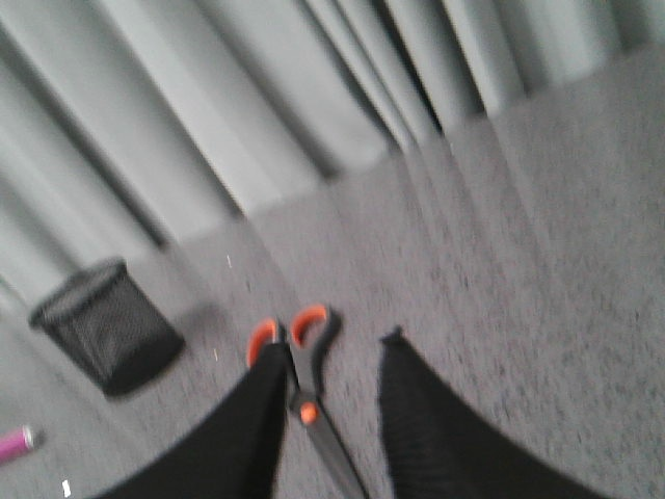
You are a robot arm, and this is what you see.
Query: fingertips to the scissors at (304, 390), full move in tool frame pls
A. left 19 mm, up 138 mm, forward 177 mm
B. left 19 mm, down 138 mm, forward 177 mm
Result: B
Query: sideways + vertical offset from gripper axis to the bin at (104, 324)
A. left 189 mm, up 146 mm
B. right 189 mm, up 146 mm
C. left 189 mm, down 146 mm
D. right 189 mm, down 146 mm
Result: C
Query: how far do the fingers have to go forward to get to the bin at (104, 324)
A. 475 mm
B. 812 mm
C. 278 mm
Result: C
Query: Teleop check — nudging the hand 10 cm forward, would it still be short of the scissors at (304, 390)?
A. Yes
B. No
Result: A
